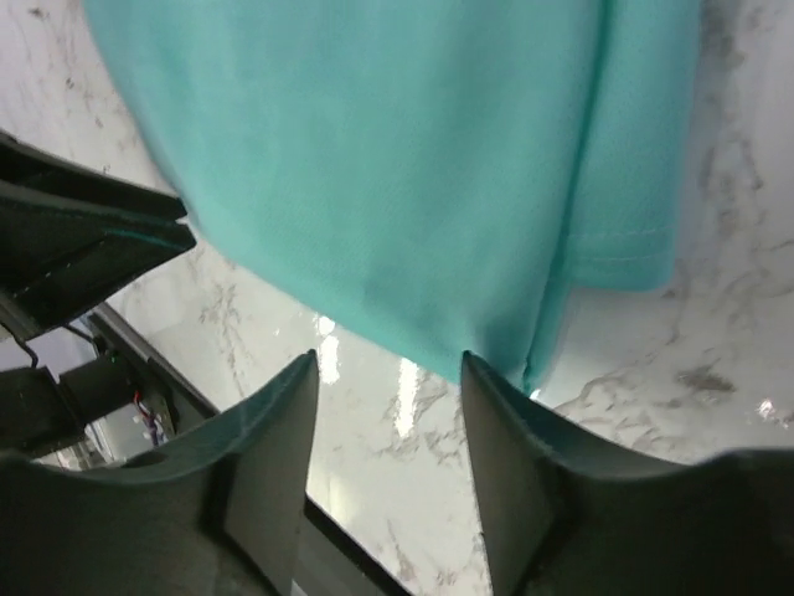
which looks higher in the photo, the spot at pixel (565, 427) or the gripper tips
The gripper tips.
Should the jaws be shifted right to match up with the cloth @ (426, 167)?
Yep.
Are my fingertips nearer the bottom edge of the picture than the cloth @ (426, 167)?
Yep.
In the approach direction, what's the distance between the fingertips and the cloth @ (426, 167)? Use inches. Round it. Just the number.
2
